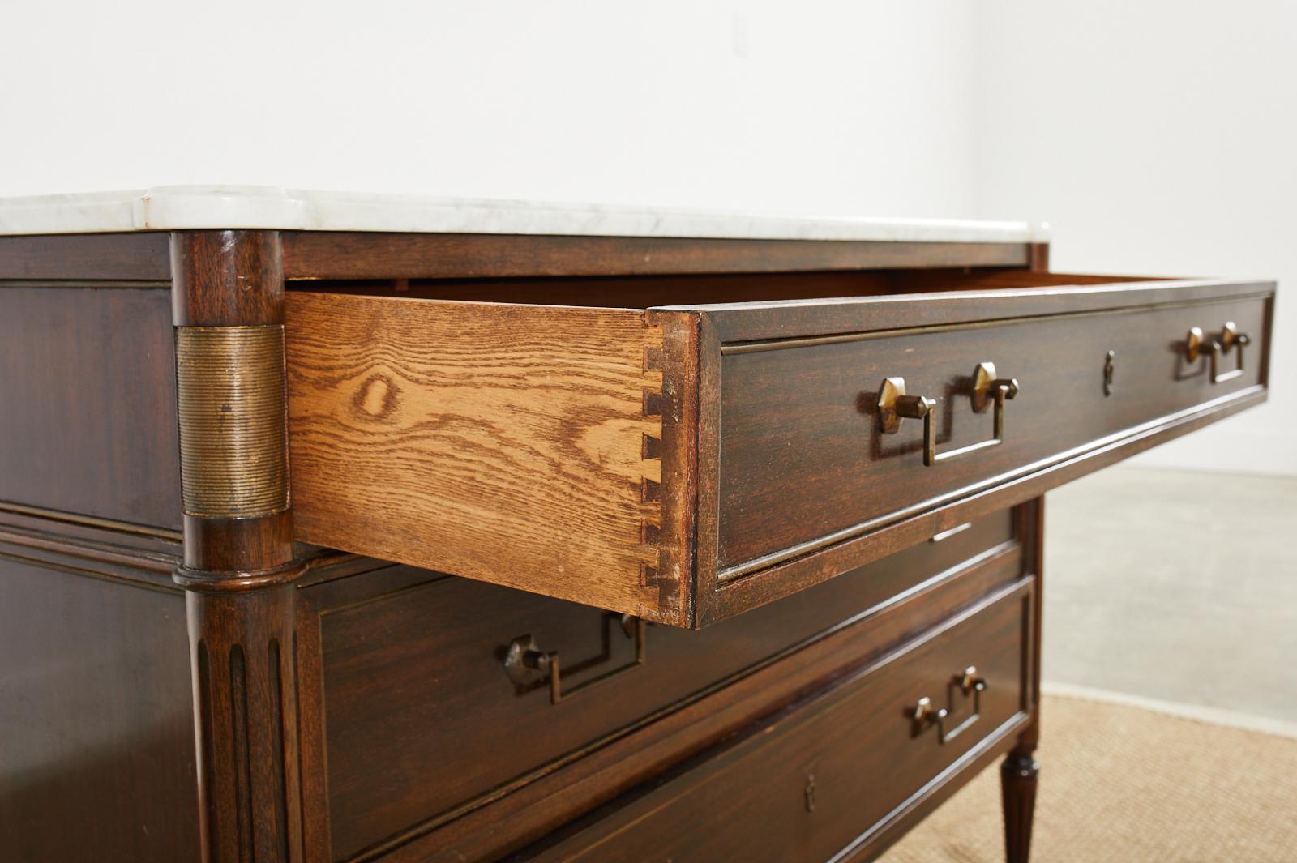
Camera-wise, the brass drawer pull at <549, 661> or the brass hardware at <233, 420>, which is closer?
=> Of the two, the brass drawer pull at <549, 661> and the brass hardware at <233, 420>, the one nearest the camera is the brass hardware.
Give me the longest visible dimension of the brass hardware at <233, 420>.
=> The physical length of the brass hardware at <233, 420> comes to roughly 11.5 cm.
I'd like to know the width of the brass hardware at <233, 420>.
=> For the brass hardware at <233, 420>, the width is 6.3 cm.
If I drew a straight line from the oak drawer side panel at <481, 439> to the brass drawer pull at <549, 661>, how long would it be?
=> The distance separating the oak drawer side panel at <481, 439> and the brass drawer pull at <549, 661> is roughly 29.0 cm.
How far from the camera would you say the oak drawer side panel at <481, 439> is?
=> The distance from the camera to the oak drawer side panel at <481, 439> is 109.2 cm.
